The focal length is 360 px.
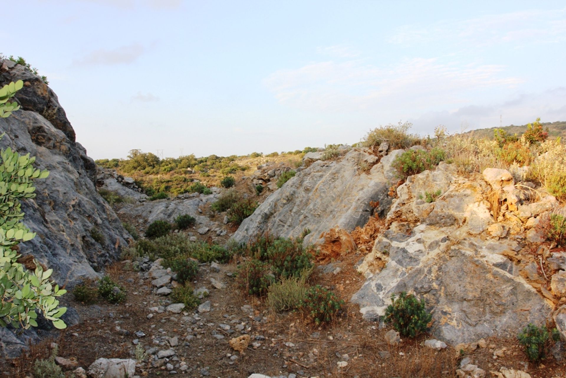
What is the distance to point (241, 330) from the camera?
6.57 meters

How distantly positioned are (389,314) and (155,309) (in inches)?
176

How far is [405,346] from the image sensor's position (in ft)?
18.6

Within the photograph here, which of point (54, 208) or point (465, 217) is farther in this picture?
point (54, 208)

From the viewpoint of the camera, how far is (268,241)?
1050cm

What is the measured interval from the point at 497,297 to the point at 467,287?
17.5 inches

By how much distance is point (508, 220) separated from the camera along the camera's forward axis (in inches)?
254

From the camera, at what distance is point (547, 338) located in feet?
15.9

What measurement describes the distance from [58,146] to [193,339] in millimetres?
7905

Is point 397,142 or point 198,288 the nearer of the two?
point 198,288

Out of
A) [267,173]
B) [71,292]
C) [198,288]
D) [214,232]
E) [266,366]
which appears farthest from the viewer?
[267,173]

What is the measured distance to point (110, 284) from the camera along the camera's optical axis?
23.8ft

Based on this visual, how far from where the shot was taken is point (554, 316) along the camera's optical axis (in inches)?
201

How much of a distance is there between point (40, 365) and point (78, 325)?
153cm

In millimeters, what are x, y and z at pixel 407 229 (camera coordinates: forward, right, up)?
(7691, 2659, -868)

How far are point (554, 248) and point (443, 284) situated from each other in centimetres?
175

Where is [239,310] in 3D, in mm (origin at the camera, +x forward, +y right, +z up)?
(7344, -892, -2475)

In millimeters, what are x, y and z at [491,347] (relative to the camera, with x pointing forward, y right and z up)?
(5285, 3055, -2326)

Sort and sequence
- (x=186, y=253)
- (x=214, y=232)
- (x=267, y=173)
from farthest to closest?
(x=267, y=173), (x=214, y=232), (x=186, y=253)

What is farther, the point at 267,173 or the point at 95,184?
the point at 267,173

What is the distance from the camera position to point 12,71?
34.6 ft

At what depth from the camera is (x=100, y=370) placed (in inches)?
190

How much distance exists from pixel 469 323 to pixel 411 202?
3.13 meters
